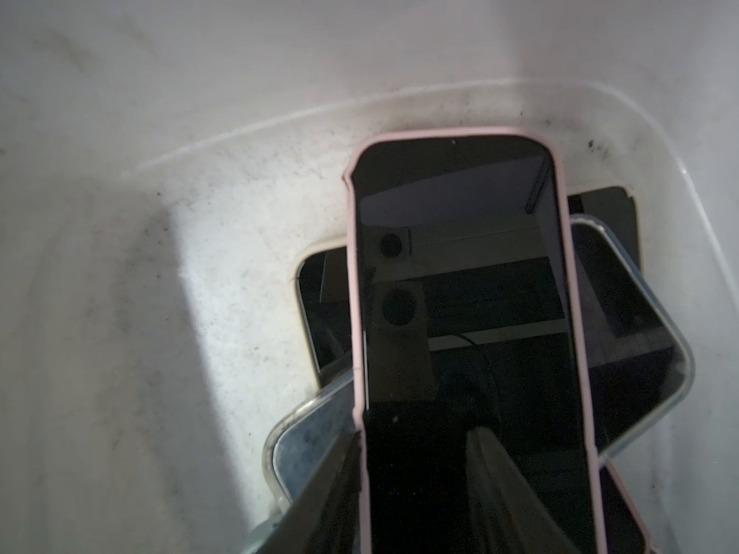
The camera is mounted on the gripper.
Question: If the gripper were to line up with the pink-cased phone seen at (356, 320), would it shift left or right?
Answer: left

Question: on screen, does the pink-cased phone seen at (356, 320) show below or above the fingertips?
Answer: above

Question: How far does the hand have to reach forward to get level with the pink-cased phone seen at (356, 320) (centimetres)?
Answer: 2.3 cm

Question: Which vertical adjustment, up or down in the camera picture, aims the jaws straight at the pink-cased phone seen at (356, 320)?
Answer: up

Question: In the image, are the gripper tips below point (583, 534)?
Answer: no

